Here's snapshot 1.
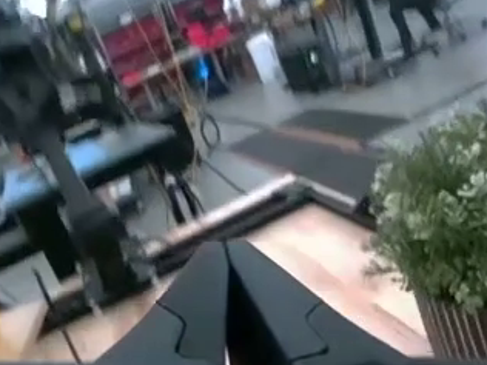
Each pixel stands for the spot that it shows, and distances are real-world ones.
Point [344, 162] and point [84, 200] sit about 281.0 centimetres from each other.
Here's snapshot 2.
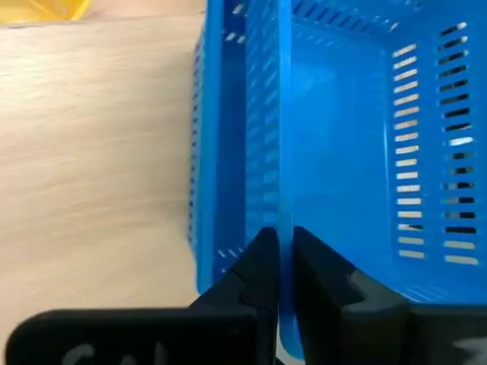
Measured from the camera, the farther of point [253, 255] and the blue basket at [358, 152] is the blue basket at [358, 152].
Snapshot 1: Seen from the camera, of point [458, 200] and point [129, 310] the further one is point [129, 310].
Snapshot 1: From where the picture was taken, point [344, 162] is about 345.2 centimetres away.
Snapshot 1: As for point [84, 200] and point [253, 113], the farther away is point [253, 113].
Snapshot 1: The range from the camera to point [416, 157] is 40.2 centimetres.
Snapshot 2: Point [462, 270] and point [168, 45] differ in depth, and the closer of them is point [462, 270].
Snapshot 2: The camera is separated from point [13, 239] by 16.8 centimetres.
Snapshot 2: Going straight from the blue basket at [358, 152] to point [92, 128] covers 15.6 centimetres.
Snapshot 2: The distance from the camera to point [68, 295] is 18.0 centimetres.
